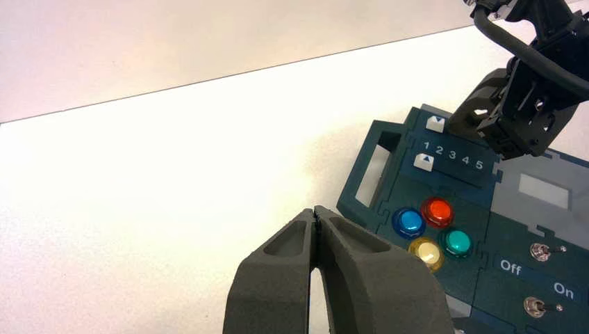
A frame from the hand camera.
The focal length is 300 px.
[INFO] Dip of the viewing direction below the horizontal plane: 63°
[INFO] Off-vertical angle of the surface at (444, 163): 89°
